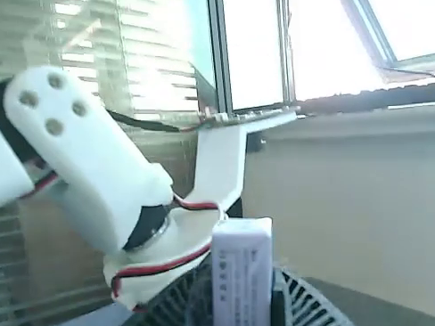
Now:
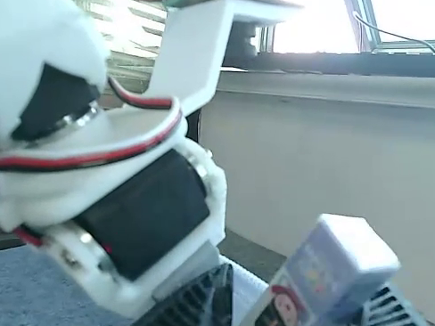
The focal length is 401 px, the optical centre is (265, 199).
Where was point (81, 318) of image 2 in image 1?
out of view
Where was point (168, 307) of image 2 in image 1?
on the gripper
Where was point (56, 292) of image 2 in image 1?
out of view
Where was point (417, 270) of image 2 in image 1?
out of view
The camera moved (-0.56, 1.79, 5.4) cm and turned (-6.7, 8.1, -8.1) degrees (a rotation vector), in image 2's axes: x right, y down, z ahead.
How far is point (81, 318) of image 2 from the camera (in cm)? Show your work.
Match in image 1: out of view, so can't triangulate
Estimated depth ≈ 38.0 cm
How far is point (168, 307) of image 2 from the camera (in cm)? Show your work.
Match in image 1: it moves with the camera, so can't triangulate
Estimated depth ≈ 9.8 cm
